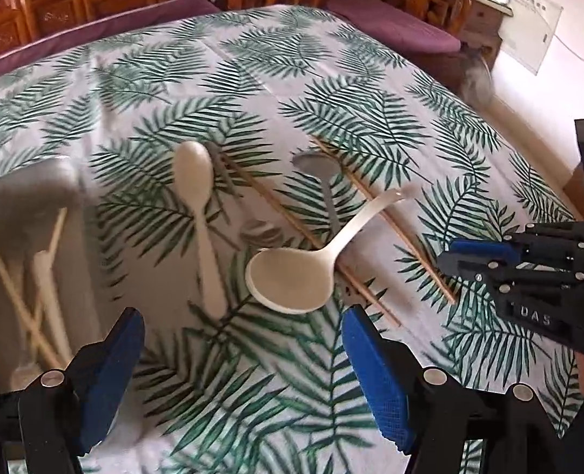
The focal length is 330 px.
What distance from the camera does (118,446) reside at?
5.79 inches

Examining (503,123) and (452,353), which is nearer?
(452,353)

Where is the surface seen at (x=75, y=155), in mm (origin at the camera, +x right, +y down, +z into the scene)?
(-215, -82, 275)

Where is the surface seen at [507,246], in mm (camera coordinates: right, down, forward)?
(157, 8, 204)

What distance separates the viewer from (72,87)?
1.150ft

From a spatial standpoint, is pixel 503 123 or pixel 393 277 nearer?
pixel 393 277

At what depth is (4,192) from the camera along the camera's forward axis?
0.190 m

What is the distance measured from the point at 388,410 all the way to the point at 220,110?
13.13 inches

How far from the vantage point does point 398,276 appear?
24.6 centimetres

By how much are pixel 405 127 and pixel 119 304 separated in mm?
351

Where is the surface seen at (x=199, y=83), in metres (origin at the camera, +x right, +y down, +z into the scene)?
(-0.110, -0.190, 0.368)

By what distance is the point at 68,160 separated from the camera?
0.198 meters

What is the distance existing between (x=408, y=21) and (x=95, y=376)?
132.2 centimetres

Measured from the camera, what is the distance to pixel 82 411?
0.061 meters

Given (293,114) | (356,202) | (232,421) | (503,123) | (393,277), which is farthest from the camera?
(503,123)

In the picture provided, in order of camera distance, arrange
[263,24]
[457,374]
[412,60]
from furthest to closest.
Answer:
[412,60], [263,24], [457,374]

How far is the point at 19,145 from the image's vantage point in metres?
0.275

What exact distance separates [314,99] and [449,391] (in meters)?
0.360

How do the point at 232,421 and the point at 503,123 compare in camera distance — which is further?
the point at 503,123

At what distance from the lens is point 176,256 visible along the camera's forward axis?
22.9 centimetres

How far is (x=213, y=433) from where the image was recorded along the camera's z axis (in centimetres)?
16.5

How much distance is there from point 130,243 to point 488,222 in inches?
12.88

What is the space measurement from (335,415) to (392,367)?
117 mm
